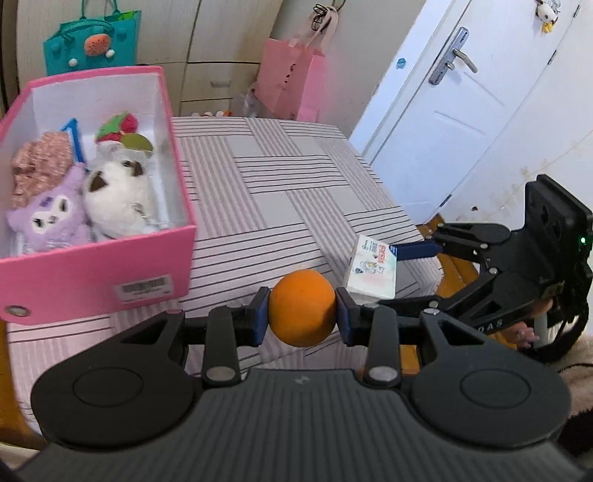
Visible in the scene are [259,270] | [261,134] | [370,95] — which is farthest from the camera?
[370,95]

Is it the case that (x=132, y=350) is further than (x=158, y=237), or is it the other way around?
(x=158, y=237)

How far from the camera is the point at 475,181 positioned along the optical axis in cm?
131.9

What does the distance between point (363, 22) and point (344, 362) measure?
83.9 cm

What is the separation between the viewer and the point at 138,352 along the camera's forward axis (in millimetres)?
60

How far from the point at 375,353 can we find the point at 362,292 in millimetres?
143

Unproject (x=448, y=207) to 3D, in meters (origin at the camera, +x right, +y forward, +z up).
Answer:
(0.905, 1.511, 0.133)

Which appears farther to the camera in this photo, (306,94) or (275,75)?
(275,75)

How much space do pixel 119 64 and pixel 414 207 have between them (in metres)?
1.44

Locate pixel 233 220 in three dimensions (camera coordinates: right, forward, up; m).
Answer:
(-0.080, 0.326, 0.010)

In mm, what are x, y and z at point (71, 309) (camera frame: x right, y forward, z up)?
(-192, 166, -68)

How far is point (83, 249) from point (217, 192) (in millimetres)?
225

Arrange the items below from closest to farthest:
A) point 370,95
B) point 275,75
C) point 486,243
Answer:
point 486,243 < point 370,95 < point 275,75

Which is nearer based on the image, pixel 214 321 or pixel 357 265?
pixel 214 321

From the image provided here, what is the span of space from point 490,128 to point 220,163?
4.151 feet

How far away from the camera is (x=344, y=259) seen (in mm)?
353

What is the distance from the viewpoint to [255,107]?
1114 millimetres

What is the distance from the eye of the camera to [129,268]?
16.4 cm

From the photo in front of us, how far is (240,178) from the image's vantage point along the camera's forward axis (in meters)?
0.37

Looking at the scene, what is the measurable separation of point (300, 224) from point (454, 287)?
4.676 ft

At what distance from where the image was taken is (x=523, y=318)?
149mm

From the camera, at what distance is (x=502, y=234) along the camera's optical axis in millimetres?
223

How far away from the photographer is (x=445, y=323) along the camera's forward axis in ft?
0.29
